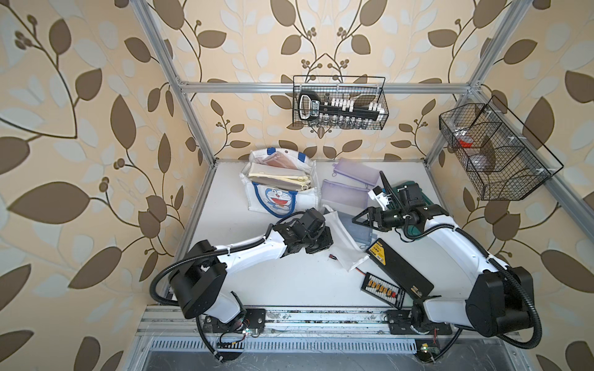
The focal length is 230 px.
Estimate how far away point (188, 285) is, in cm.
45.2
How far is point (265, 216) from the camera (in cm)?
94.8
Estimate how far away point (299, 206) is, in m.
0.924
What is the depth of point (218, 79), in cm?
94.1
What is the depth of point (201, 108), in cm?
103.1
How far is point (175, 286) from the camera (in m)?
0.455
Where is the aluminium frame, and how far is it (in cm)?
(275, 322), 76.2 cm
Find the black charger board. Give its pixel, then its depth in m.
(393, 294), 0.794 m
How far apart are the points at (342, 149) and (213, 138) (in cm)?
67.0
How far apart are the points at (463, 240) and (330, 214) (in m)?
0.464
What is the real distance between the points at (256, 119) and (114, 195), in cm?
62.9
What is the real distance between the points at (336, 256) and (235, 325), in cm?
37.5
